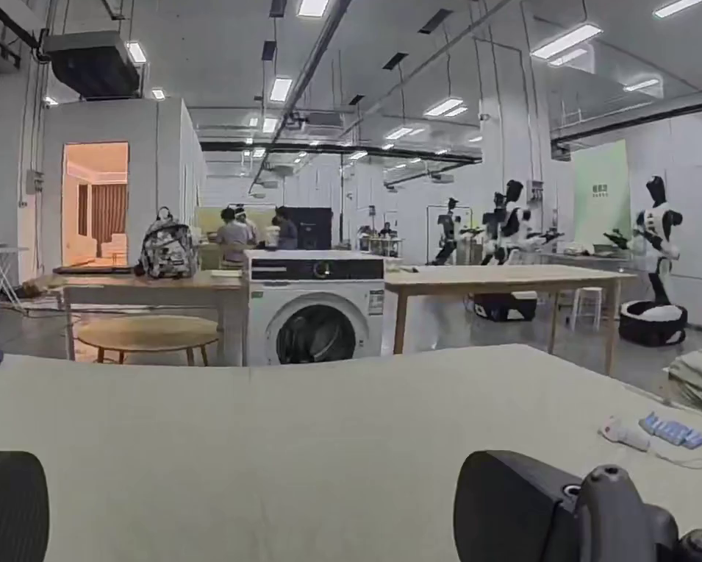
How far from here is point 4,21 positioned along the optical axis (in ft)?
10.191

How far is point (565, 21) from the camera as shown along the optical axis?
663.8 centimetres

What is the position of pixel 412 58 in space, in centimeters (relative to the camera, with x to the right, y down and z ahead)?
(168.2, -514.7, 902.3)

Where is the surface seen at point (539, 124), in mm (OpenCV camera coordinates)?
(3453, -2625, 6726)

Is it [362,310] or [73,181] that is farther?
[73,181]

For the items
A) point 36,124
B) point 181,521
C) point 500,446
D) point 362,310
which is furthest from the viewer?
point 36,124

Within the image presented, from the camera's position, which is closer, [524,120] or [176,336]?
[176,336]

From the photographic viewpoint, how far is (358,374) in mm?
1168

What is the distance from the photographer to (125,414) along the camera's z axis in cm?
77.1

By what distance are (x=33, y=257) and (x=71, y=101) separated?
108.63 inches

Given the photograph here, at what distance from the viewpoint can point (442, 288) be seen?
1.921m

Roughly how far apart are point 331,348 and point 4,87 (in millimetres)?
6393

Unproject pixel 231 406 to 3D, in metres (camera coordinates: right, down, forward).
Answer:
(-0.259, 0.287, 0.894)

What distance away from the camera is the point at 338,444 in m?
0.770

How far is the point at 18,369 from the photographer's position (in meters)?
0.862

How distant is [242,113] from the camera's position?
8374mm

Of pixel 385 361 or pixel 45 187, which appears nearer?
pixel 385 361

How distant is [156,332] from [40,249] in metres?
5.225

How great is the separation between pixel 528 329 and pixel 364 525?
13.801ft

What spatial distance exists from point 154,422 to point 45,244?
639.8 cm

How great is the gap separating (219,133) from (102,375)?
8.386 meters

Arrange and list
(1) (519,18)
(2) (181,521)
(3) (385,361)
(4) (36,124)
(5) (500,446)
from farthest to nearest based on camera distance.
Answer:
(1) (519,18) > (4) (36,124) > (3) (385,361) > (5) (500,446) > (2) (181,521)

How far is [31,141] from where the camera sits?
4.804m
